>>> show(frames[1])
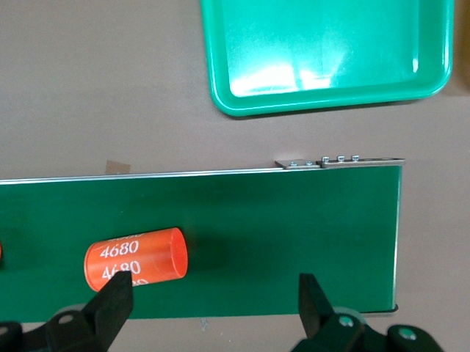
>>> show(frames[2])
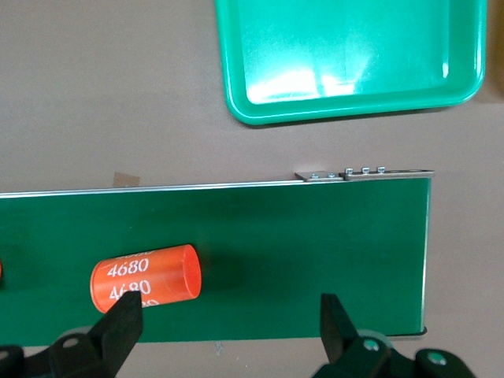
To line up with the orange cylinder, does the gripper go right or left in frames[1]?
Left
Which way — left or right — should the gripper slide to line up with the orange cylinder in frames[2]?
Left
